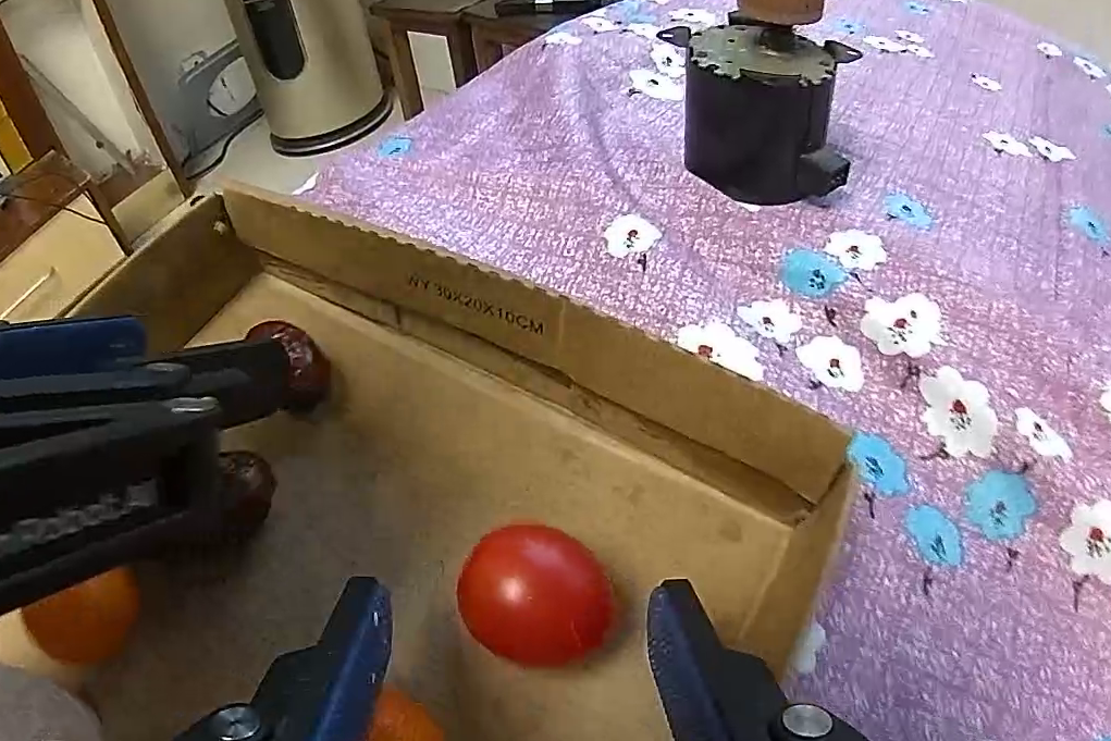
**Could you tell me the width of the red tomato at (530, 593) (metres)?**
roughly 0.032 m

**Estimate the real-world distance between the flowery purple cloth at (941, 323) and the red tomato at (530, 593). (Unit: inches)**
Somewhere around 6.2 in.

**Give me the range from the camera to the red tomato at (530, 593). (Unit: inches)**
The camera is 5.0 in from the red tomato at (530, 593).

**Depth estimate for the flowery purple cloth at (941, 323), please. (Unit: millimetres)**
Approximately 180 mm.

